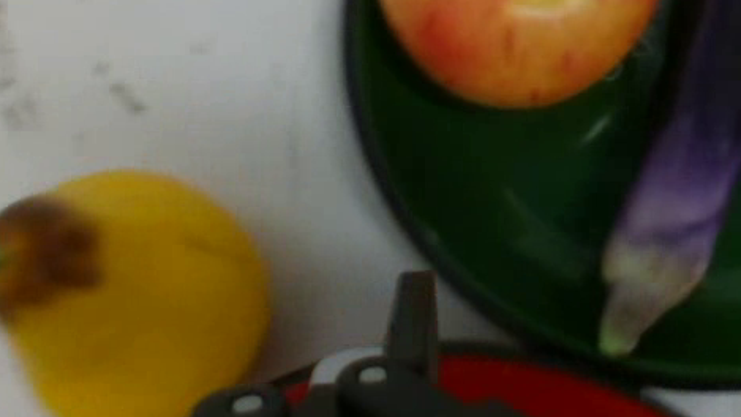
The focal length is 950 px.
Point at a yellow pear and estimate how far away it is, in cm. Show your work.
Position in the image: (135, 300)
Edge pixels: (19, 356), (249, 238)
Size in the image = sqrt((249 - 19)**2 + (356 - 238)**2) = 259 px
Actual size ~ 7.0 cm
Distance from the camera = focal length * actual size / size in the image = 950 * 7.0 / 259 = 25.7 cm
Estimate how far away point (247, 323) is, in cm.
27.5
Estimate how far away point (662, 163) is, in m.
0.265
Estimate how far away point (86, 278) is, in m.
0.235
